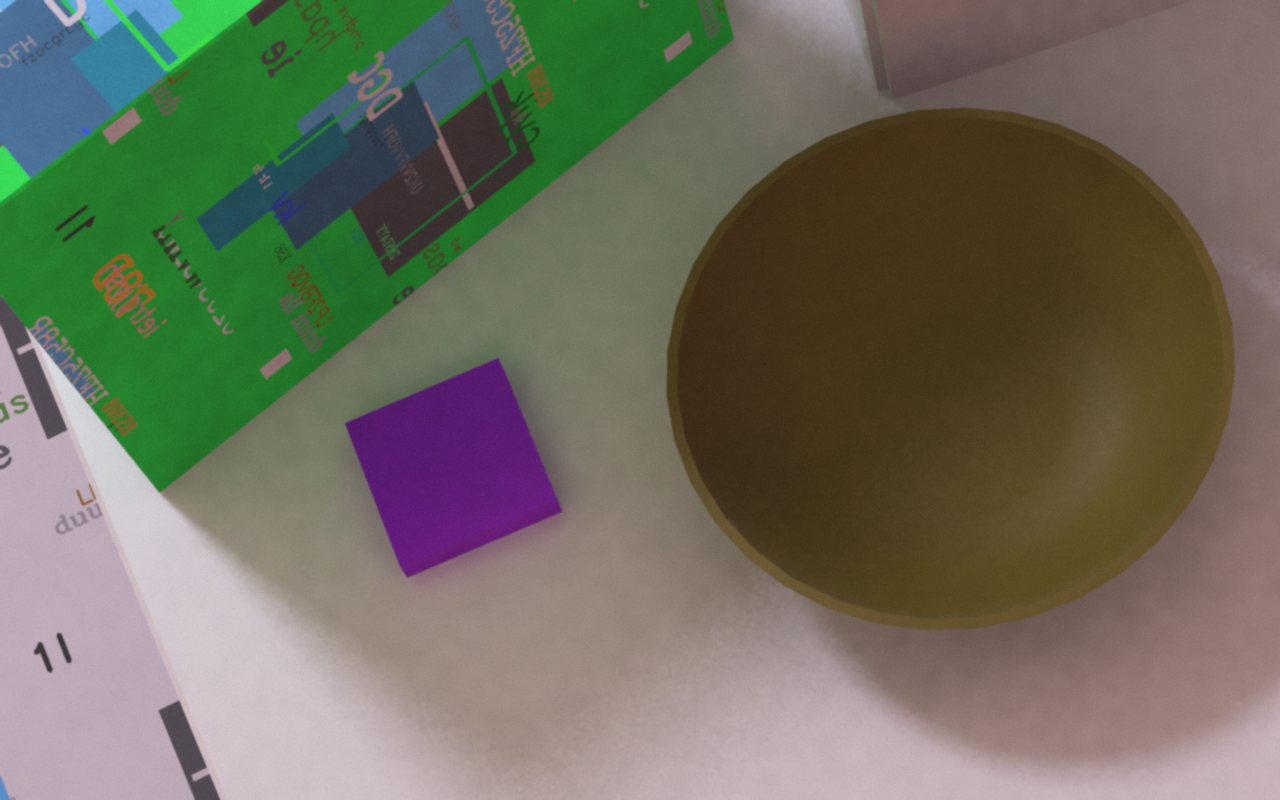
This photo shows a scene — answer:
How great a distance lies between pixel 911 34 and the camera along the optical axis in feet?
3.073

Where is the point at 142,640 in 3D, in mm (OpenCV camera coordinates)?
(-272, 132, 1823)

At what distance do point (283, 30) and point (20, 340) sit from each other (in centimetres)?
111.4

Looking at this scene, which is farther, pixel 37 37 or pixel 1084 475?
pixel 1084 475

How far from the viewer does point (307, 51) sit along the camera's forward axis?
0.840 metres

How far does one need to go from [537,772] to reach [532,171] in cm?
17.6

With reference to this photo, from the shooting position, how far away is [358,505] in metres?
0.945

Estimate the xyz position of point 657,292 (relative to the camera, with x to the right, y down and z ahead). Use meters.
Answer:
(0.005, -0.031, 0.956)

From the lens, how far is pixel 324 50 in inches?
33.24

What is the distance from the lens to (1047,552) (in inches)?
35.31

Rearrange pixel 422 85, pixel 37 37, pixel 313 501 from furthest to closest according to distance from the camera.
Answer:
pixel 313 501
pixel 422 85
pixel 37 37

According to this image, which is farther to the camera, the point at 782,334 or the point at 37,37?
the point at 782,334

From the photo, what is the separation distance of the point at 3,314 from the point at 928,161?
3.555 feet

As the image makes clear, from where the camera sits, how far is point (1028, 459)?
0.915 meters

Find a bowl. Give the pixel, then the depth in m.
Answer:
(950, 368), 0.929 m

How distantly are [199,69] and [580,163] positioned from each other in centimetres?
18.5

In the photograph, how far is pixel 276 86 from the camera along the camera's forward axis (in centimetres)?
84.2

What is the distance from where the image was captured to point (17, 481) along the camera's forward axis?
1.872 metres
